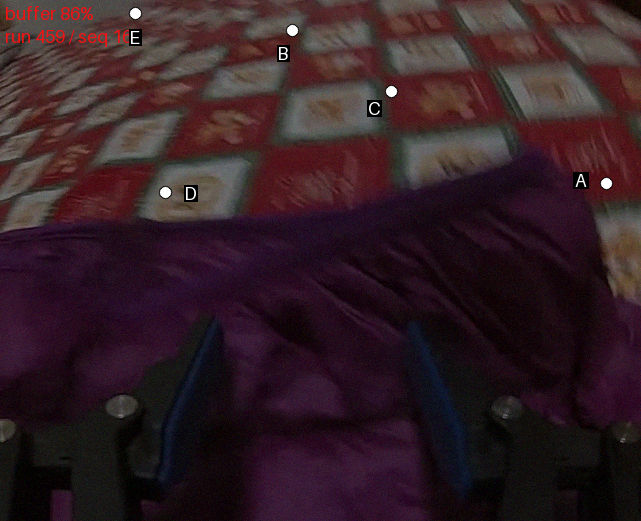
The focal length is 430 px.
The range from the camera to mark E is 92.8 centimetres.
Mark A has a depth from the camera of 23.1 centimetres.
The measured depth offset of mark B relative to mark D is 19.7 centimetres.
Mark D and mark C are 21.1 centimetres apart.
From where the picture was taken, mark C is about 35.1 centimetres away.
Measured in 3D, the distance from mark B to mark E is 71.3 centimetres.
